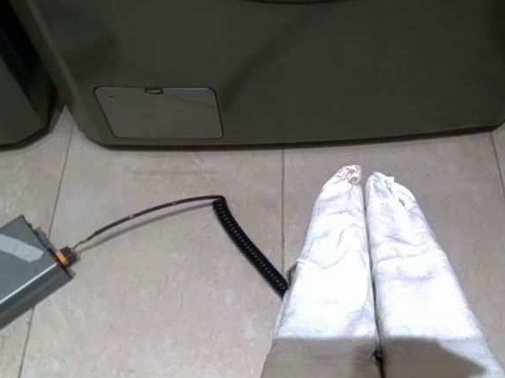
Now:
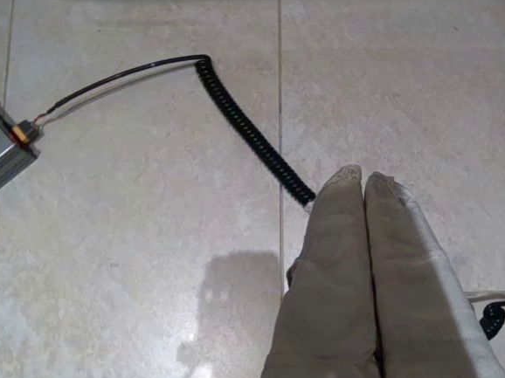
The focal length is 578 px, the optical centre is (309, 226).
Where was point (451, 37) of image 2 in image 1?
[424, 183]
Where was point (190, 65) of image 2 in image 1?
[207, 204]
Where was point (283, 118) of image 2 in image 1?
[285, 246]
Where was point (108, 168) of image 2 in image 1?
[133, 287]
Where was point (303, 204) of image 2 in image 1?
hidden
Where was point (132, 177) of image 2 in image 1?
[153, 295]
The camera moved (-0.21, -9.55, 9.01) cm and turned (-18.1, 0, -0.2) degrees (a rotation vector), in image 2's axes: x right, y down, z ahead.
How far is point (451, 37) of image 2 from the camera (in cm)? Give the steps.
Match in image 1: (424, 183)
Lens distortion: small
With the camera's turn undone = (424, 183) rotated by (18.1, 0, 0.2) degrees = (433, -11)
Disparity in y = -11 - 37 = -48 px
Pixels from centre = -11 - 226 = -237 px
Depth = (focal length × move down - pixels from centre × move ahead) / disparity = (578 × (-9.55) - (-237) × 9.01) / (-48) = (-5519.9 - (-2135.37)) / (-48) = -3384.53 / (-48) = 70.5 cm
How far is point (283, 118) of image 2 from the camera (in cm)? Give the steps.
Match in image 1: (285, 246)
Lens distortion: small
With the camera's turn undone = (285, 246) rotated by (18.1, 0, 0.2) degrees = (284, 59)
Disparity in y = 59 - 118 = -59 px
Pixels from centre = 59 - 226 = -167 px
Depth = (focal length × move down - pixels from centre × move ahead) / disparity = (578 × (-9.55) - (-167) × 9.01) / (-59) = (-5519.9 - (-1504.67)) / (-59) = -4015.23 / (-59) = 68.1 cm
